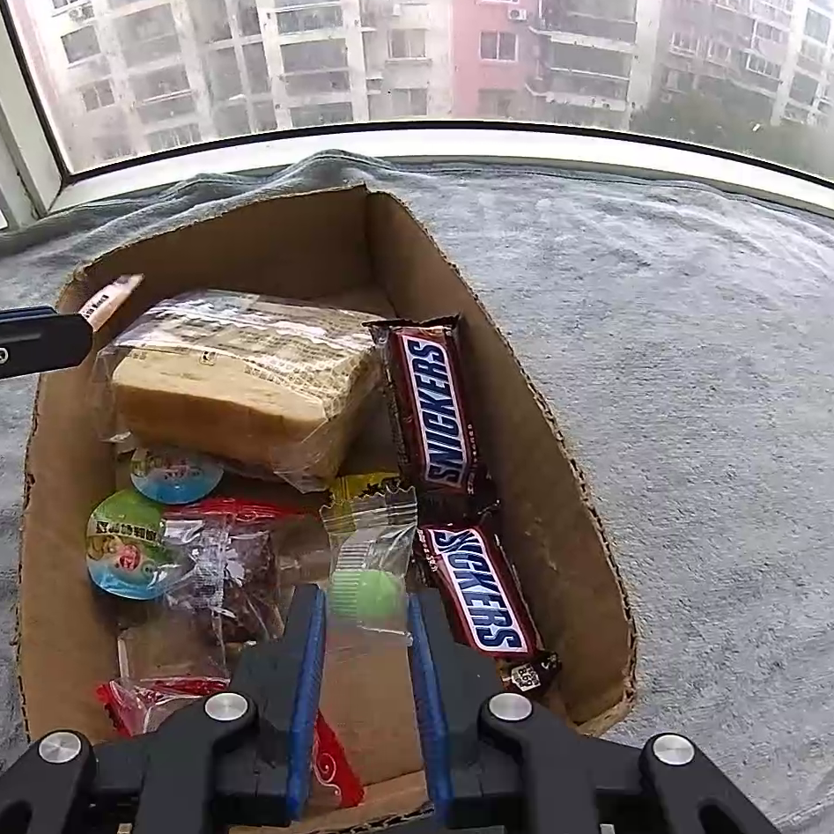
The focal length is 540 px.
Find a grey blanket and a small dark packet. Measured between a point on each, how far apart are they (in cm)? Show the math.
Grey blanket: at (819, 463), depth ≈ 20.8 cm
Small dark packet: at (427, 384), depth ≈ 18.8 cm
Gap in the image plane ≈ 21.8 cm
Depth gap = 20.8 - 18.8 = 2.0 cm
Total distance = √(gap in the image plane² + depth gap²) = √(21.8² + 2.0²) = 21.9 cm
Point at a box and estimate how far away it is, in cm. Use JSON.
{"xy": [349, 248], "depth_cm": 27.2}
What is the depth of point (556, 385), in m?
0.248
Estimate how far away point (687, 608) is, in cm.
18.1
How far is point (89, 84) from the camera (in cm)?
33.1
